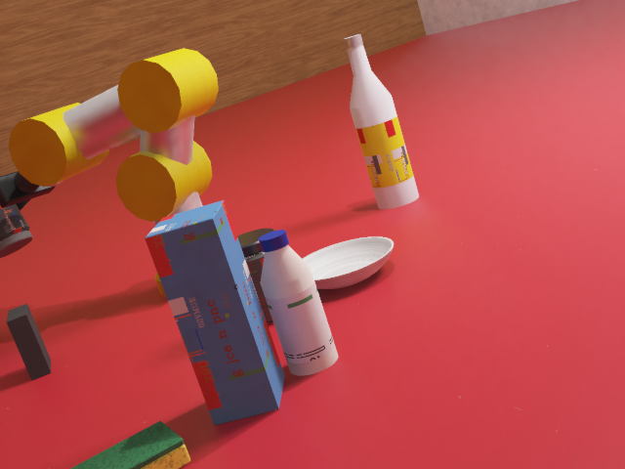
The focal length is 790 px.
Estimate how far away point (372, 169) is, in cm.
138.8
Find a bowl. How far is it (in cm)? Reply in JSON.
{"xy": [349, 261], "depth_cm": 115.1}
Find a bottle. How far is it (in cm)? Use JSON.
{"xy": [295, 307], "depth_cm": 82.1}
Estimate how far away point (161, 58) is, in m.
1.169
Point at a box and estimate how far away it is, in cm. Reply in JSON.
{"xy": [218, 312], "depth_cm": 75.9}
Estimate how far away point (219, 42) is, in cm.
490.0
